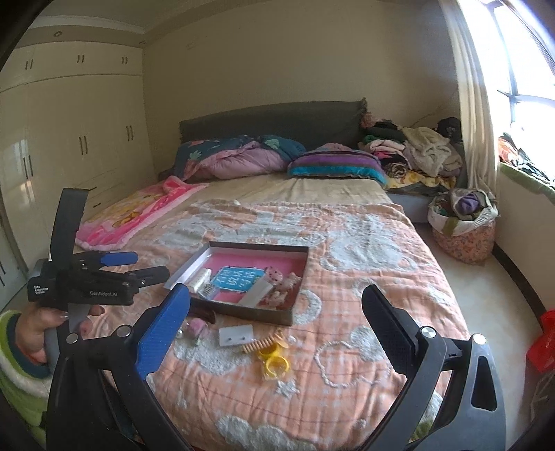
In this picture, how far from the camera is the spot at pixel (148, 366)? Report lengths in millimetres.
Approx. 60 millimetres.

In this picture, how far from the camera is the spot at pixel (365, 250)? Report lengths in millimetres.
Approx. 562 millimetres.

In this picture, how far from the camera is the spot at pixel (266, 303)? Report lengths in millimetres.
Approx. 395 millimetres.

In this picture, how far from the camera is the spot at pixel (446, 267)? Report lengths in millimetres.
Approx. 1046 millimetres.

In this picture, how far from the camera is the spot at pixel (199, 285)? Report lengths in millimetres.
Approx. 446 millimetres.

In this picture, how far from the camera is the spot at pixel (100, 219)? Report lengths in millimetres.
Approx. 1040 millimetres.

